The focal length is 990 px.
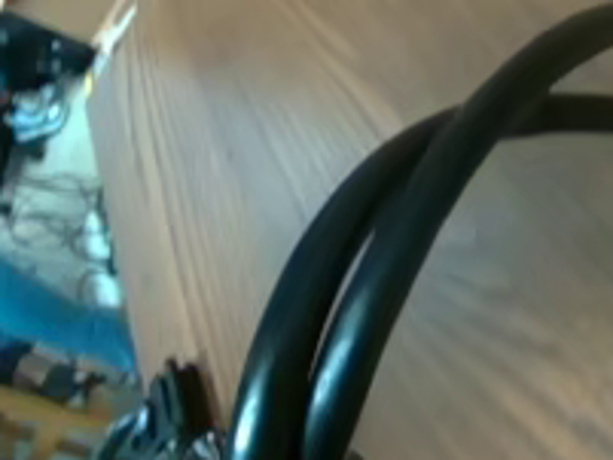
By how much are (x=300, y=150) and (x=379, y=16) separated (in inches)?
3.48

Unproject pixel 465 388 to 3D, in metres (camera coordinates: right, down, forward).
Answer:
(0.064, 0.063, 0.409)

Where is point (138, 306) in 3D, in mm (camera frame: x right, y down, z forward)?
(-114, 51, 682)

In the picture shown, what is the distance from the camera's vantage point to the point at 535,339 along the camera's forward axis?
385 mm

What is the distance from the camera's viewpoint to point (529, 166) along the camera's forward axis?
1.355 ft

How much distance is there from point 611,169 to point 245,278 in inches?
10.05

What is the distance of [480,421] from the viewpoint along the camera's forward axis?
1.303ft

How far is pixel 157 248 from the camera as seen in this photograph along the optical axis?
0.69m

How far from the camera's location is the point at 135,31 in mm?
854

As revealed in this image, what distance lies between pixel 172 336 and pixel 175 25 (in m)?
0.28

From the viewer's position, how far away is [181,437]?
1.765 feet

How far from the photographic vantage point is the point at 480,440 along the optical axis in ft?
1.29

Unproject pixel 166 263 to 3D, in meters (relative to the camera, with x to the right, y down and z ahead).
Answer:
(-0.094, 0.021, 0.665)

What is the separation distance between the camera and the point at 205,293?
610 millimetres

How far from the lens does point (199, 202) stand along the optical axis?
652 mm

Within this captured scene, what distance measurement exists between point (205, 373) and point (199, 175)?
146mm
